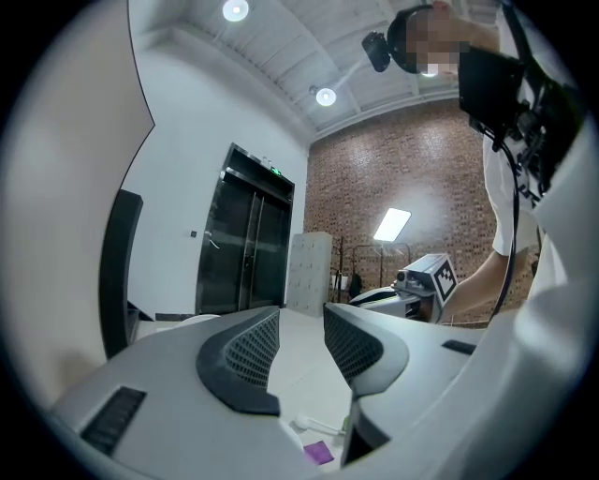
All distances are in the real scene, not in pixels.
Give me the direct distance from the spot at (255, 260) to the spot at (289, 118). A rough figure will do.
4.4 m.

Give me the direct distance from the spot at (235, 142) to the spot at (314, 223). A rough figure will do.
2.6 m.

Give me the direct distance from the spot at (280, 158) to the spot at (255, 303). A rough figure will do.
3.5 m.

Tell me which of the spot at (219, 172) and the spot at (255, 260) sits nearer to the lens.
The spot at (219, 172).

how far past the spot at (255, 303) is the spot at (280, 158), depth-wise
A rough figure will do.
0.6 m.

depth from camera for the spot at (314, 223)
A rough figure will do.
3.7 m.

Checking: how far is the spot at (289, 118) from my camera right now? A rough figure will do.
3.7 m.

